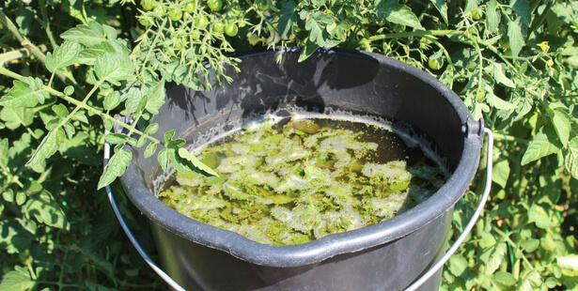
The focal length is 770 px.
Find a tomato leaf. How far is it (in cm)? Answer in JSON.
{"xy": [85, 34], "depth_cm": 75.0}
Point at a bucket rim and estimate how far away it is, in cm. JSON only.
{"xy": [329, 240], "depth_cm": 59.3}
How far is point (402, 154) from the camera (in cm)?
83.2
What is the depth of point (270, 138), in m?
0.880
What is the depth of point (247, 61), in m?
0.843
